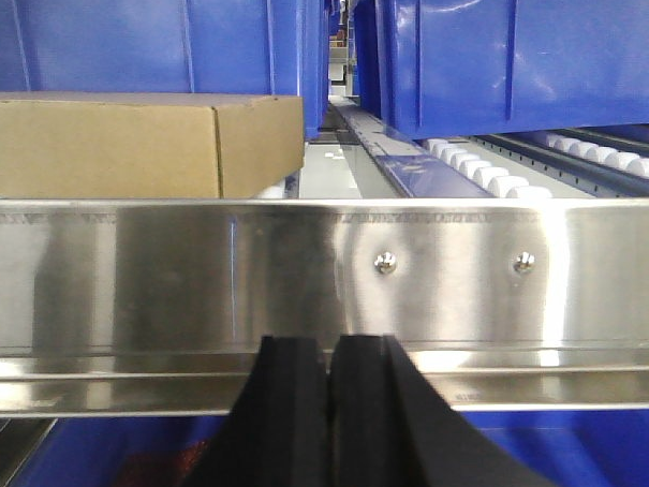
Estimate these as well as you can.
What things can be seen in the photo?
A brown cardboard box, a shiny metal rail with bolts, rows of white rollers, blue panels and dark gripper fingers.
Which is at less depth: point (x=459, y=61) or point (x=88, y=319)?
point (x=88, y=319)
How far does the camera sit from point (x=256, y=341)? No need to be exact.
21 centimetres
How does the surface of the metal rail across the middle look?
It is shiny silver metal with blurry vertical reflections and bright highlights.
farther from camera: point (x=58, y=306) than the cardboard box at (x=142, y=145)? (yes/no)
no
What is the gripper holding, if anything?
Nothing.
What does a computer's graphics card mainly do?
It renders images for the display.
